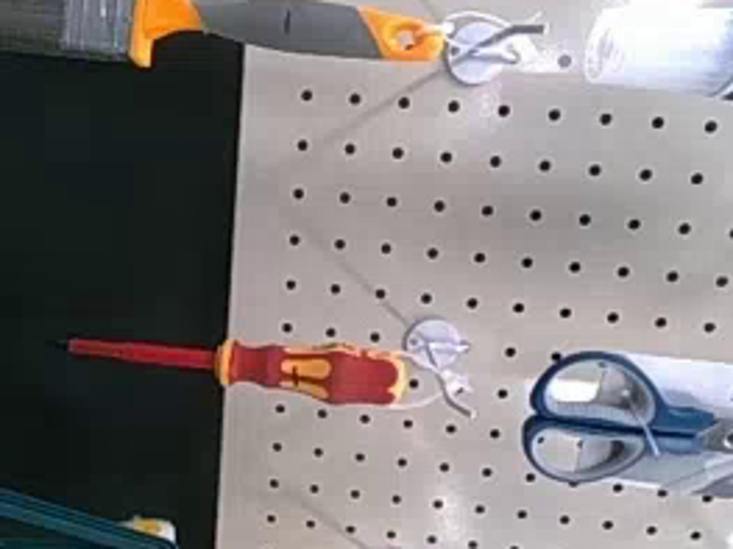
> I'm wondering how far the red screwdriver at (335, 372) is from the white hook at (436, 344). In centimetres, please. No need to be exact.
About 10 centimetres
